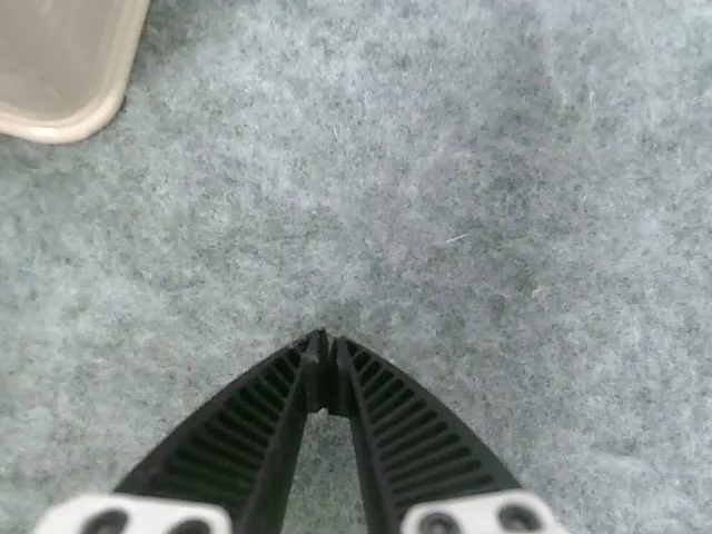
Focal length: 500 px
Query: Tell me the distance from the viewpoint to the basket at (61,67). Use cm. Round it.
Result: 12 cm
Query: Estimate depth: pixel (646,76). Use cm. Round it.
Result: 17 cm
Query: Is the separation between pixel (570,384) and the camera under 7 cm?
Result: No
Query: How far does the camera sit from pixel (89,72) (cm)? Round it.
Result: 13 cm
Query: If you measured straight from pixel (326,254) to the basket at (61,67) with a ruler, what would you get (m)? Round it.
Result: 0.08 m
